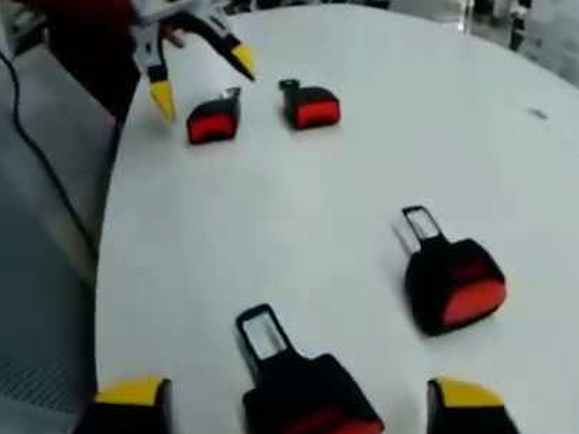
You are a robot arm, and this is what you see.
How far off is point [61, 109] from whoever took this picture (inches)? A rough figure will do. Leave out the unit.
10
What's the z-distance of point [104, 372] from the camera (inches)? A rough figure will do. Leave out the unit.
5
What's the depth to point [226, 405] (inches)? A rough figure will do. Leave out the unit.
5
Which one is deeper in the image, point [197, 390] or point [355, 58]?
point [355, 58]
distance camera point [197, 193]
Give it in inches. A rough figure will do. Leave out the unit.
10
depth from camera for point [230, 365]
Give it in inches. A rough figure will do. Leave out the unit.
6
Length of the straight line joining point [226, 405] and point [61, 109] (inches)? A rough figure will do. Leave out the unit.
14
